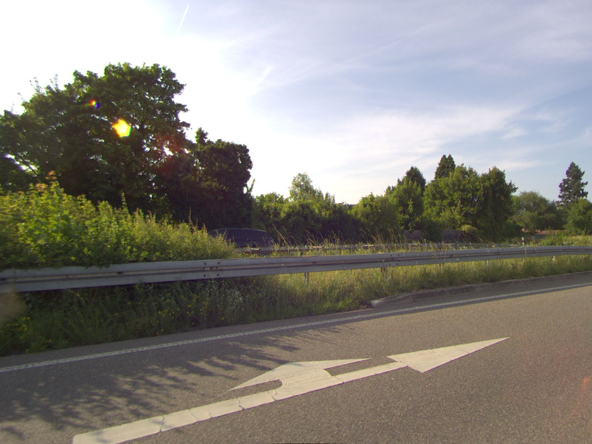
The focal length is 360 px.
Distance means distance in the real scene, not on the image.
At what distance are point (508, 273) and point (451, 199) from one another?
4333 cm

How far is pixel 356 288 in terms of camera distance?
7003 mm

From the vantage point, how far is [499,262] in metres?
9.46

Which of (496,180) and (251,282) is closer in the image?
(251,282)

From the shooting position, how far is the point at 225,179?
25337 mm

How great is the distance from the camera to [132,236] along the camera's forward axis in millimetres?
5931

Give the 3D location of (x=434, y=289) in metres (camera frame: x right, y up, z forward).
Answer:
(2.87, -1.33, 7.45)

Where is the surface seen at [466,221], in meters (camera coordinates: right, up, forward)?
(20.19, 0.11, 42.63)

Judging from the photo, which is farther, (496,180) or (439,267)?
(496,180)

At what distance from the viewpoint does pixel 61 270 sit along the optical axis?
4999 mm

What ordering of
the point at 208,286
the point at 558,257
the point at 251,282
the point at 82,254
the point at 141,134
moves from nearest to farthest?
the point at 82,254
the point at 208,286
the point at 251,282
the point at 558,257
the point at 141,134

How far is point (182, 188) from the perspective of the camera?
23.9 m

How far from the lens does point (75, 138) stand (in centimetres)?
2014

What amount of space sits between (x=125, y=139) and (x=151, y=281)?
20154 mm

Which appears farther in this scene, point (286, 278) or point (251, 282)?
point (286, 278)

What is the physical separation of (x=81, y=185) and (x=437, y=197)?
38.3 m

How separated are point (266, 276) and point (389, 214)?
1115 inches

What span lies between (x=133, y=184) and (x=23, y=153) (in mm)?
6683

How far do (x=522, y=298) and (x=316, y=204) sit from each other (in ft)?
79.9

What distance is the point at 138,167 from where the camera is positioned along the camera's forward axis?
77.4 feet

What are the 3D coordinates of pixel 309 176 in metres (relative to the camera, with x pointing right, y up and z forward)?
(1.62, 4.99, 41.84)

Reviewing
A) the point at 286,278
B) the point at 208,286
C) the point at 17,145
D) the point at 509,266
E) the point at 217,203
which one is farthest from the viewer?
the point at 217,203

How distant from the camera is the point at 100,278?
17.1 ft
